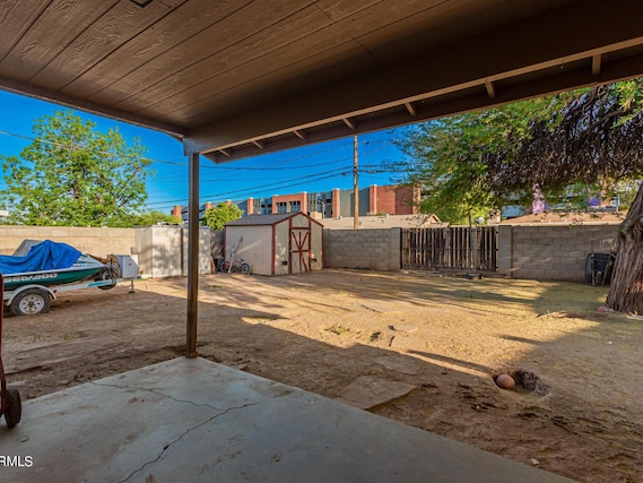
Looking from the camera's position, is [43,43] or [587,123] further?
[587,123]

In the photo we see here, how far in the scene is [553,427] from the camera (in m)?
2.18

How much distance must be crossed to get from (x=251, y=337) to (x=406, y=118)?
3.08m

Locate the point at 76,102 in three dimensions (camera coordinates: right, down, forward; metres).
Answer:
(-1.74, -0.99, 2.38)

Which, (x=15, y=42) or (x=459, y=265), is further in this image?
(x=459, y=265)

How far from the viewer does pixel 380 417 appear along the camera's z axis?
2103 millimetres

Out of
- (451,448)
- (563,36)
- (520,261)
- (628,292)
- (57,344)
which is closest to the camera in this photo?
(563,36)

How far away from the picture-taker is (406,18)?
5.08 feet

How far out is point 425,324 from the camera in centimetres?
489

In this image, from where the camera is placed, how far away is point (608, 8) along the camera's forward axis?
1.43 m

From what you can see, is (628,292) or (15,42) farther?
(628,292)

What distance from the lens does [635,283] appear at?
537 cm

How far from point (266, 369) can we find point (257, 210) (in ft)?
116

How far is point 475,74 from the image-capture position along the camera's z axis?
1712 millimetres

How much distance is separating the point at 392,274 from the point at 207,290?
6070 millimetres

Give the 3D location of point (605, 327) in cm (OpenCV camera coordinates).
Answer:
(382, 116, 467)

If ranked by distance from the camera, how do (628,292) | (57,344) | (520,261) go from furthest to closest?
1. (520,261)
2. (628,292)
3. (57,344)

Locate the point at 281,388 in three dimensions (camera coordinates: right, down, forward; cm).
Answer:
(-30, 109, 252)

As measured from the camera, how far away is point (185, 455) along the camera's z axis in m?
1.68

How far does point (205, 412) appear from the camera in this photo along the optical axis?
2125 mm

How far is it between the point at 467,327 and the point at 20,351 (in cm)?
532

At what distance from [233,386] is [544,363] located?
9.50 ft

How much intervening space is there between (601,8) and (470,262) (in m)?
10.4
